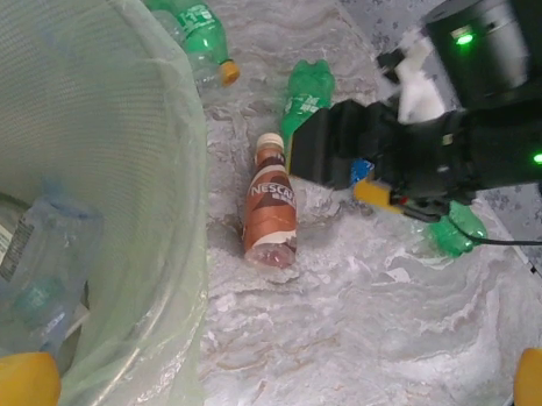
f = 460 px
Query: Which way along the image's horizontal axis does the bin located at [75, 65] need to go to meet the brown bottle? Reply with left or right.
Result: right
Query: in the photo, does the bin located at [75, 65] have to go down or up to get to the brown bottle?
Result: down
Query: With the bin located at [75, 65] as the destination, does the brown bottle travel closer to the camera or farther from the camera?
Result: closer
